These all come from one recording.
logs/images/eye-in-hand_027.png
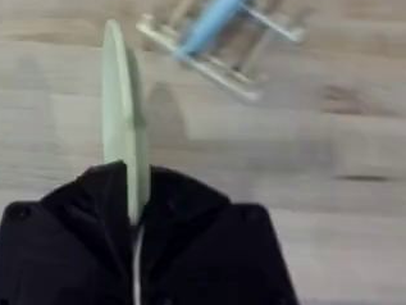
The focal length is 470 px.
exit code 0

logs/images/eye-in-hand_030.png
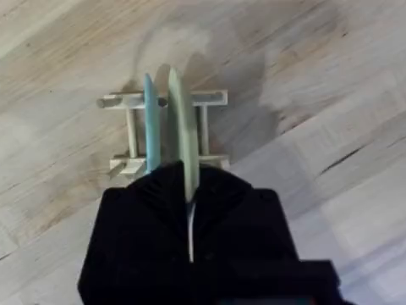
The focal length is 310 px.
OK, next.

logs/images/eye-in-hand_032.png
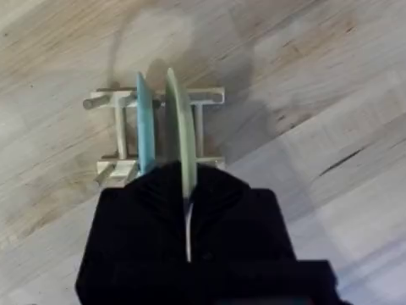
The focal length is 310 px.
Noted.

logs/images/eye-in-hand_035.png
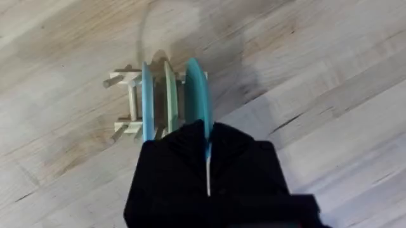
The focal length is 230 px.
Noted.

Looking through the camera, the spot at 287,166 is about 0.37 m away.
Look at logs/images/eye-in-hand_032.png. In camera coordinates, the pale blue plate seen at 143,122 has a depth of 0.22 m.
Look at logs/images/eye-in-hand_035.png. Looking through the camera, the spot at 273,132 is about 0.35 m away.
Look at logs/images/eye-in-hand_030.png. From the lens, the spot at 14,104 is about 0.32 m away.
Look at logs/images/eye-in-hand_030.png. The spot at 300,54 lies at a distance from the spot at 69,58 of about 0.24 m.
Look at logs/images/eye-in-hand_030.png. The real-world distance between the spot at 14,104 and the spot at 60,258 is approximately 0.18 m.
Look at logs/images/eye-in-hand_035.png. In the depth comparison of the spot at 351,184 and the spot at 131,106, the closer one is the spot at 131,106.
